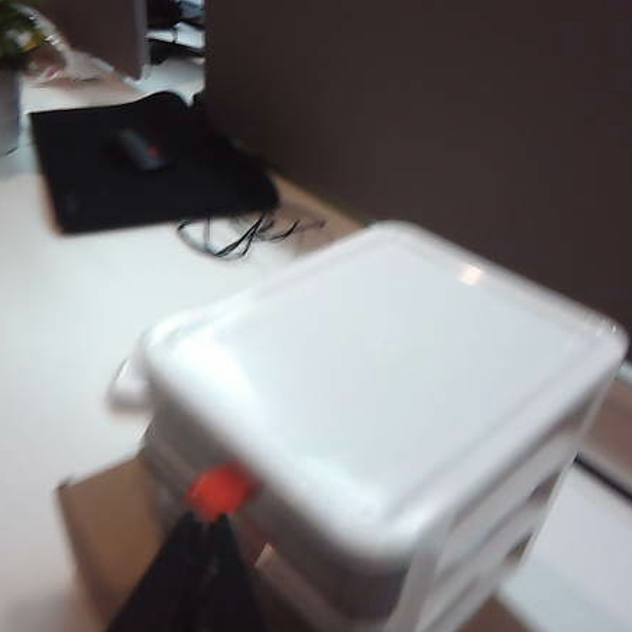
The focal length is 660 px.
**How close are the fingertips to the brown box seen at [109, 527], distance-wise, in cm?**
30

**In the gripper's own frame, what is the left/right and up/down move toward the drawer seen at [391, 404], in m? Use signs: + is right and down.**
(0.05, 0.08)

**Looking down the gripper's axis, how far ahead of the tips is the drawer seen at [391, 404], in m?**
0.12

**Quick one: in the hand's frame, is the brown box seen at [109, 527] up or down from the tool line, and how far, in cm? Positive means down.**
22

